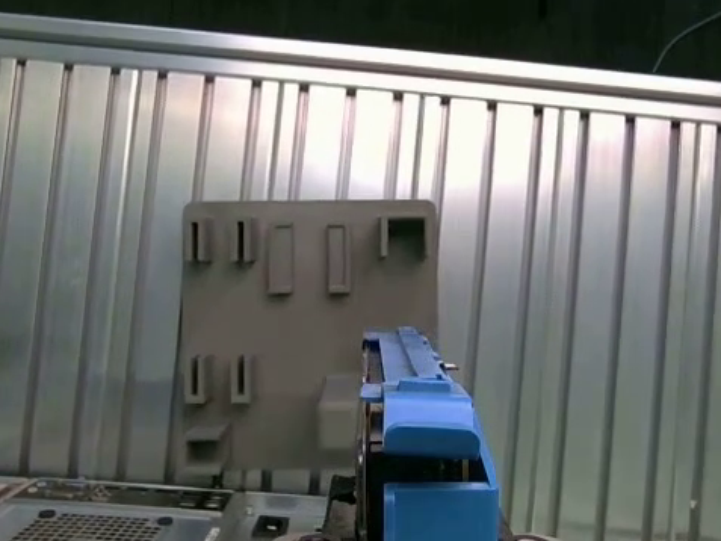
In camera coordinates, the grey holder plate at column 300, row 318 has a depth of 48.7 cm.
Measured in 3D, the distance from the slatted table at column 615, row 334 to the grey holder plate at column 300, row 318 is 26.3 cm.
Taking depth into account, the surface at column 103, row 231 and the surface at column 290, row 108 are 18.6 cm apart.
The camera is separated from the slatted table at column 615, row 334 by 49.6 cm.
